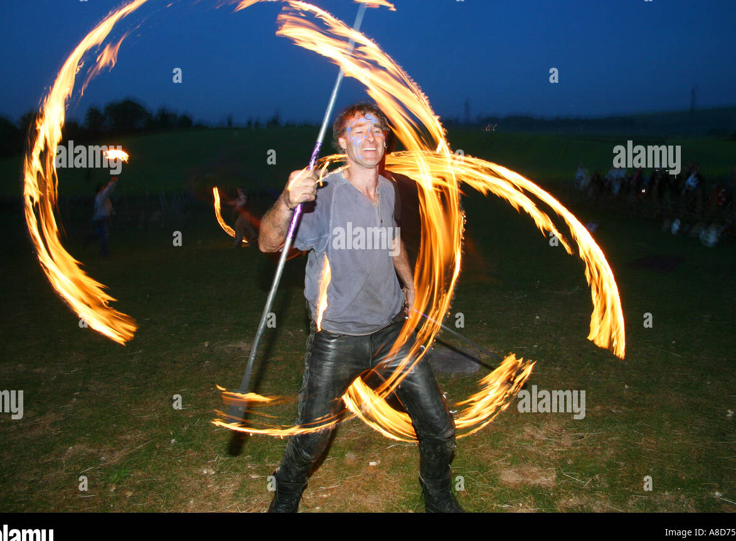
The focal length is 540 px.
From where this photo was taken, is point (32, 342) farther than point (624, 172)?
No

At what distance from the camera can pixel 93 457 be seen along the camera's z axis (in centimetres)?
435

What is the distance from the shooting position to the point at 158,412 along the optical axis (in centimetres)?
513

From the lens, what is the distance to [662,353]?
626 centimetres

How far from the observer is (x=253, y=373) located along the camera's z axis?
19.5ft

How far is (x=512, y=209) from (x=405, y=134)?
20.2m

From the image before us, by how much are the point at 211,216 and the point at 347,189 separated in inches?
943

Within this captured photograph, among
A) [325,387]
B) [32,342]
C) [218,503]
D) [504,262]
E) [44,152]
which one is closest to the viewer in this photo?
[325,387]

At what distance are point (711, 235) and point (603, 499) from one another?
471 inches

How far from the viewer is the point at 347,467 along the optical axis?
4.15 metres

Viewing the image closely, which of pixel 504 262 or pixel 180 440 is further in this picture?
pixel 504 262

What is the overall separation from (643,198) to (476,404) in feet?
54.9

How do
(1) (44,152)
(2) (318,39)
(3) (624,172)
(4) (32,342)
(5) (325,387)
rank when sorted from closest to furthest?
(5) (325,387) → (2) (318,39) → (1) (44,152) → (4) (32,342) → (3) (624,172)

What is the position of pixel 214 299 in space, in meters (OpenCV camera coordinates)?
(-2.64, 0.50, 9.35)

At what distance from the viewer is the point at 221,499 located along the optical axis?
3776mm

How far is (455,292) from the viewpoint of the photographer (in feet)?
31.2

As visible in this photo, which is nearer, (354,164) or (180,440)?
(354,164)

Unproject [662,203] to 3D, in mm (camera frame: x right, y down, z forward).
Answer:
(9388, -2148, 17302)

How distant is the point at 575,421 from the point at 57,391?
5.11m

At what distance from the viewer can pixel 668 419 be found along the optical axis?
15.5 ft

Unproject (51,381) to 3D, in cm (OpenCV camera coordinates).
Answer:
(-345, 120, 590)
